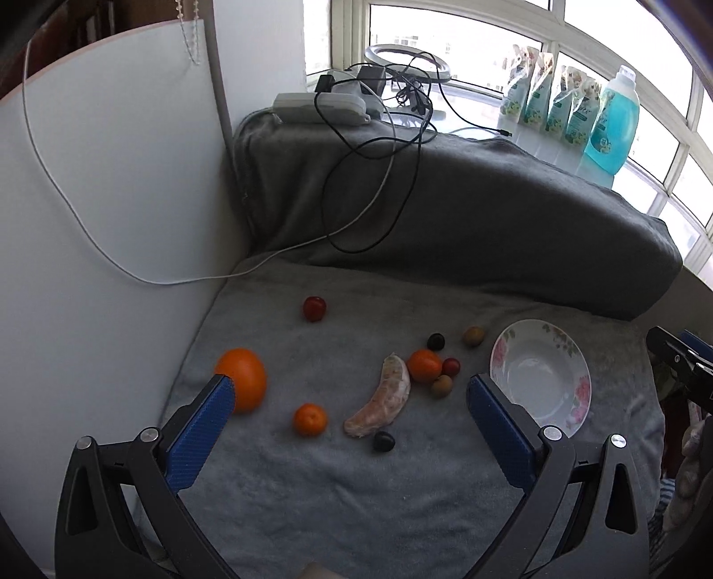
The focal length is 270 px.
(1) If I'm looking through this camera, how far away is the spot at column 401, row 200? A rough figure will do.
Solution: The depth is 34 cm.
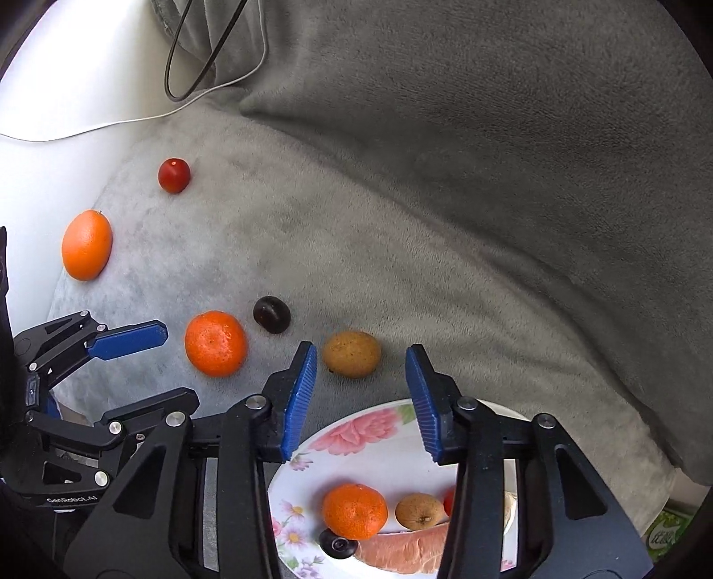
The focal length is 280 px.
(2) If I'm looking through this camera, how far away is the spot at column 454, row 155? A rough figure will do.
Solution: The depth is 13 cm.
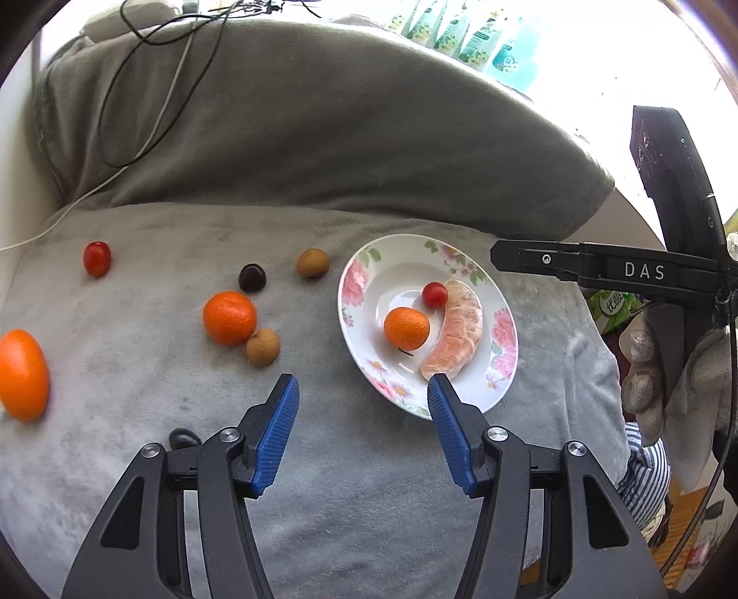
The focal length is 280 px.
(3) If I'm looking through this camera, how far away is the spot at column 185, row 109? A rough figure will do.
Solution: The depth is 18 cm.
